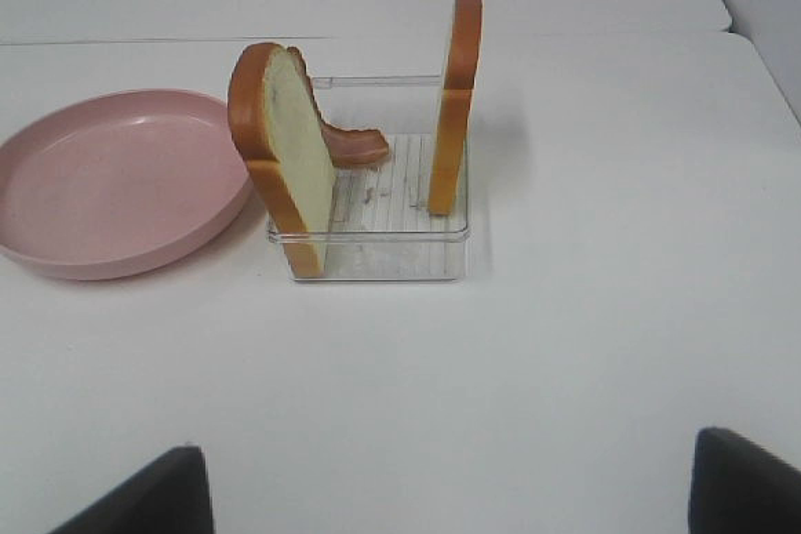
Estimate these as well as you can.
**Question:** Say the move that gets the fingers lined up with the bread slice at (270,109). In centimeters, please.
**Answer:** left by 9.2 cm, up by 3.6 cm

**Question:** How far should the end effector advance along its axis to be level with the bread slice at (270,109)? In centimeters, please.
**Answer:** about 31.4 cm

